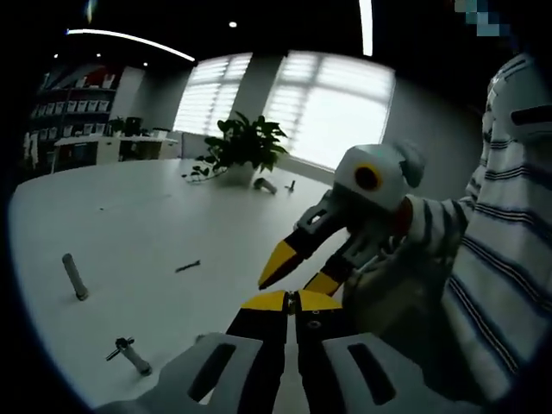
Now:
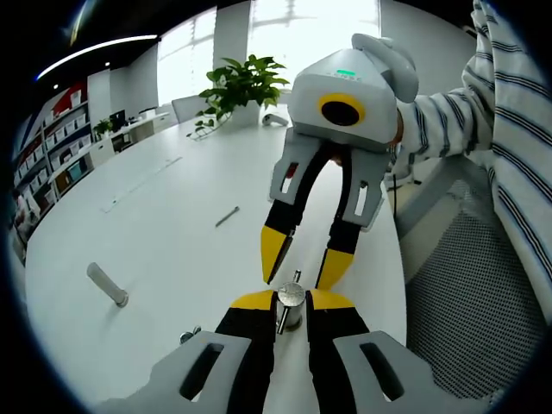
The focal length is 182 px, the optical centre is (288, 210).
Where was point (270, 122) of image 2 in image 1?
[261, 186]
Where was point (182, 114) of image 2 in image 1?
[187, 150]
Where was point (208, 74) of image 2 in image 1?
[219, 123]
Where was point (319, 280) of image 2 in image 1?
hidden
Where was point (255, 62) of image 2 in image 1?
[263, 124]
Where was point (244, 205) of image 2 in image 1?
[207, 261]
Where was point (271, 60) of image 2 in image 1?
[276, 126]
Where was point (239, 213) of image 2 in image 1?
[200, 266]
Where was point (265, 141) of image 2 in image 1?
[252, 203]
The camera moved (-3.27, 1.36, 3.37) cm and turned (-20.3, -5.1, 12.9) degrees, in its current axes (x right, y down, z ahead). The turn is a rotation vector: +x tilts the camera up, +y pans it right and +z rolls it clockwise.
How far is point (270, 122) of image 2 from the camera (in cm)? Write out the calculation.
Match in image 1: (261, 186)
Lens distortion: too large to triangulate
Depth ≈ 78.7 cm
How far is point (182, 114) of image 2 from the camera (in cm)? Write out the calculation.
Match in image 1: (187, 150)
Lens distortion: too large to triangulate
Depth ≈ 103.5 cm
